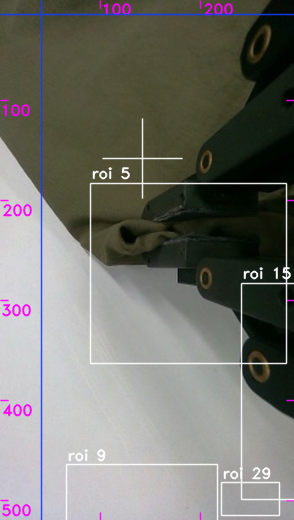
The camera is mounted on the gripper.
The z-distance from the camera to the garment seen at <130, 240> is 0.097 meters.
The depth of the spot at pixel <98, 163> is 0.124 meters.
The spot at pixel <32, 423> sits 0.138 meters from the camera.
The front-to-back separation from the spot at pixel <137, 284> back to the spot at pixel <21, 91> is 0.036 meters.
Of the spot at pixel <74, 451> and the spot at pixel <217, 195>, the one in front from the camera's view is the spot at pixel <217, 195>.
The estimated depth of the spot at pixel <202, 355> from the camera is 0.107 meters.
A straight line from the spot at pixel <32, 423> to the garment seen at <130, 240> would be 0.114 meters long.
